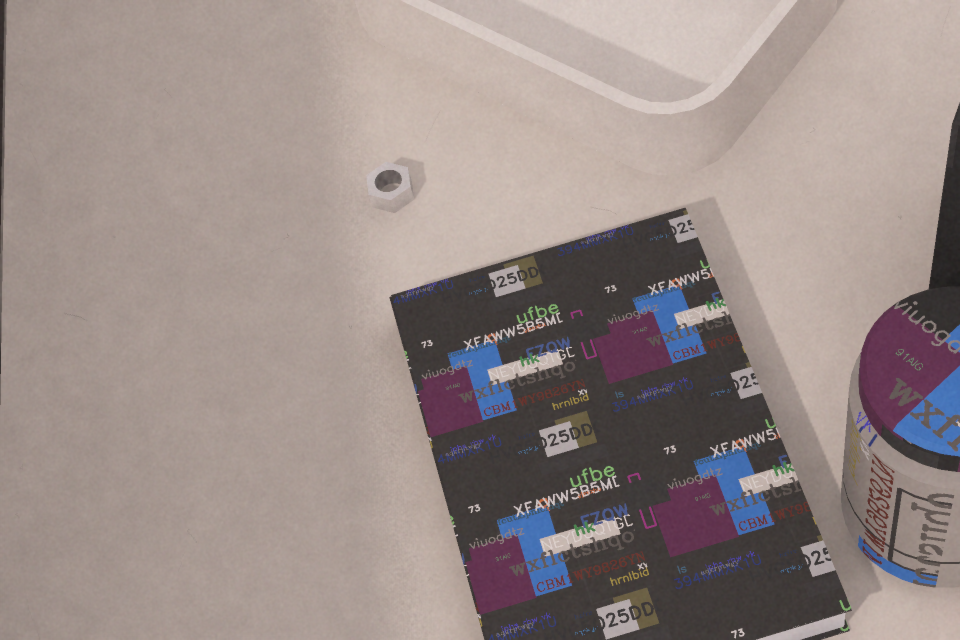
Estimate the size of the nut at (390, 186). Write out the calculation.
Physical size: about 1.9 cm
Edge pixels: (368, 190), (411, 184)
Apparent size = sqrt((411 - 368)^2 + (190 - 184)^2) = 43 px
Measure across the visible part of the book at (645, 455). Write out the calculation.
Physical size: about 13.1 cm
Edge pixels: (450, 513), (771, 418)
Apparent size = sqrt((771 - 450)^2 + (513 - 418)^2) = 335 px
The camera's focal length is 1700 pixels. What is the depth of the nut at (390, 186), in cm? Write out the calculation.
Distance from the camera = focal length * physical size / apparent size = 1700 * 1.9 / 43 = 75.1 cm
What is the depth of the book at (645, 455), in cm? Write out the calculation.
Distance from the camera = focal length * physical size / apparent size = 1700 * 13.1 / 335 = 66.5 cm
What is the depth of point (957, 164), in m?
0.578
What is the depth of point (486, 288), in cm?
71.7
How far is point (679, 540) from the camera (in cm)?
64.3
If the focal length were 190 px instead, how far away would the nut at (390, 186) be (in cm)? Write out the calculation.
Distance from the camera = focal length * physical size / apparent size = 190 * 1.9 / 43 = 8.4 cm
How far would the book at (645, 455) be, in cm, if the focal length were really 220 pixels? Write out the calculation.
Distance from the camera = focal length * physical size / apparent size = 220 * 13.1 / 335 = 8.6 cm
